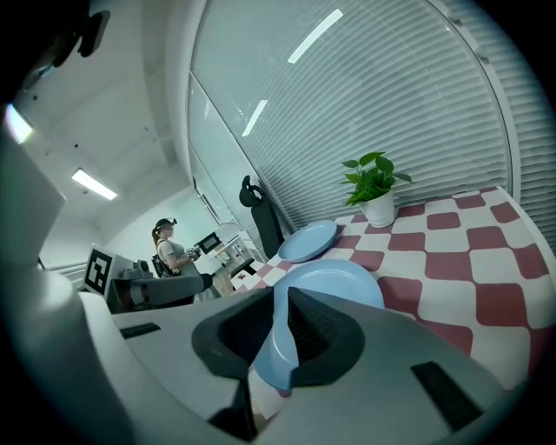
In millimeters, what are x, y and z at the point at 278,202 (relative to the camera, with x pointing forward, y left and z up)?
(907, 8, 134)

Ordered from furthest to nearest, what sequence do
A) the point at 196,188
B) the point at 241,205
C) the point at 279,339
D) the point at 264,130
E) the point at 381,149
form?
the point at 196,188, the point at 241,205, the point at 264,130, the point at 381,149, the point at 279,339

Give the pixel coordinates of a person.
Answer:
(169,252)

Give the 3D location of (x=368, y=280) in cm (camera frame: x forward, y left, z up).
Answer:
(19.0, -15.5, -10.1)

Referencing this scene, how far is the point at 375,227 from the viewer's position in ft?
1.136

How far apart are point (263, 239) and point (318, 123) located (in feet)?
2.730

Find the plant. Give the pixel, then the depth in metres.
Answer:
(374, 187), 0.296 metres

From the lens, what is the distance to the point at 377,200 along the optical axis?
293 mm

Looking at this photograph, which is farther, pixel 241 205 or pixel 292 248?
pixel 241 205

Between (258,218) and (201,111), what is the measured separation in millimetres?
1155

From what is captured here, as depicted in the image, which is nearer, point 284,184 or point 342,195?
point 342,195

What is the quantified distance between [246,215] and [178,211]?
107.57 inches

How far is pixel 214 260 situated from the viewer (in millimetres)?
2965

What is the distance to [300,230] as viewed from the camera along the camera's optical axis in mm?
616

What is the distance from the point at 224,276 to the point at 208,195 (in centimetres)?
173.7

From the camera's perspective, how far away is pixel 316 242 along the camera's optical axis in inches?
18.98

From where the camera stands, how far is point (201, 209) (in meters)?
3.214

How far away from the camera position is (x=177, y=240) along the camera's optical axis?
2.898 meters

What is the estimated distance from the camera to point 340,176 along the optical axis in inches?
19.70
